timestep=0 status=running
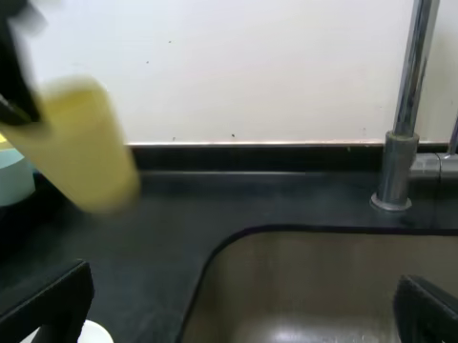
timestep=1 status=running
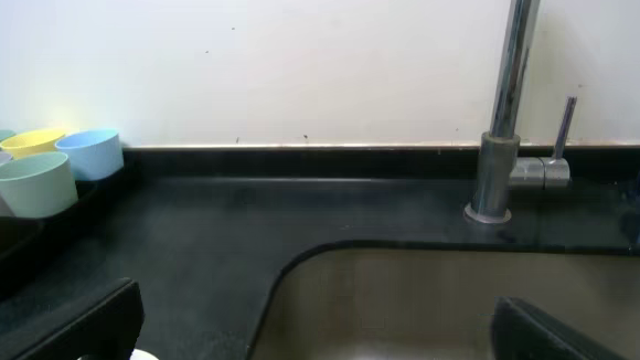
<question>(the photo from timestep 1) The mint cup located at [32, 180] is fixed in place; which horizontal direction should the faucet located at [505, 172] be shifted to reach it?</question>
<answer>left</answer>
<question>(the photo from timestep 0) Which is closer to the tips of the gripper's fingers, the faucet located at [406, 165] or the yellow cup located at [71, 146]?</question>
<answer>yellow cup</answer>
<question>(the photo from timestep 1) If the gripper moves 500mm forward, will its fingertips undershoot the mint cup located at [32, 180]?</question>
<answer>no</answer>
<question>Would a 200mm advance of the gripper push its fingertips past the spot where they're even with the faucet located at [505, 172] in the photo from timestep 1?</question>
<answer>no</answer>
